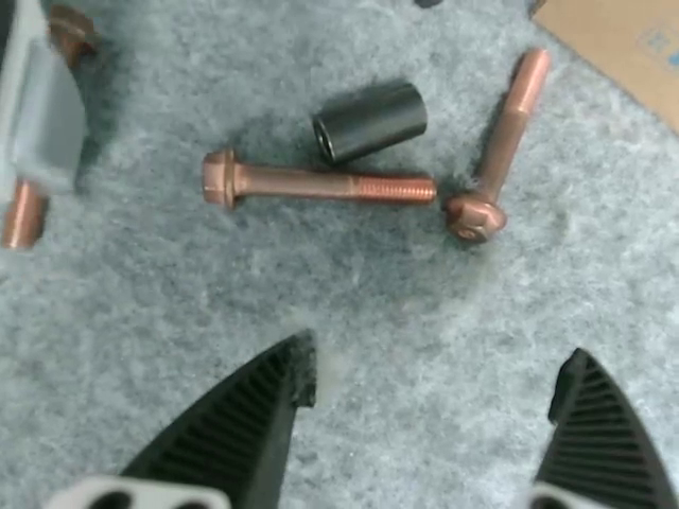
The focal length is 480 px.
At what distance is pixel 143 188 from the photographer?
15.2 cm

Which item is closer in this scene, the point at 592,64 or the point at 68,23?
the point at 68,23

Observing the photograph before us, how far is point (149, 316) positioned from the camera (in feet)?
0.484

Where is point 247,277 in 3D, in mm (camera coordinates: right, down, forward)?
(-33, 7, 153)

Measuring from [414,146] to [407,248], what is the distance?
0.036 metres

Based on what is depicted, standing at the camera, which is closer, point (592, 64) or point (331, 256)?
point (331, 256)

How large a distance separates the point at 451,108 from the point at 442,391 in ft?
0.321

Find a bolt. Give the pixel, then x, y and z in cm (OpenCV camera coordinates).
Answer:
[318,181], at (-1.1, -2.3, 15.1)

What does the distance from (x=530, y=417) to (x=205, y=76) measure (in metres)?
0.156

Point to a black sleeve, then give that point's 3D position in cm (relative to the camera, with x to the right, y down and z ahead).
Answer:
[371,119], at (0.6, -4.3, 15.1)

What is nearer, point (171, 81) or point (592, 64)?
point (171, 81)

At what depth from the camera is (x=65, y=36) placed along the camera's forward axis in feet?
0.486

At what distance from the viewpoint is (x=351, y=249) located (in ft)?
0.519

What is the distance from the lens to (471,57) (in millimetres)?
173

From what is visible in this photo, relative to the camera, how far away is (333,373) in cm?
15.2

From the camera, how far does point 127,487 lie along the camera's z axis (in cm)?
7.0

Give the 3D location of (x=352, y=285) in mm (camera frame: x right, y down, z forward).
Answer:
(0, 10, 157)

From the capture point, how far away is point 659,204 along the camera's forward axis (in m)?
0.176

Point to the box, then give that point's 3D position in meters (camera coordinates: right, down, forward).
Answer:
(626,44), at (0.093, -0.071, 0.162)
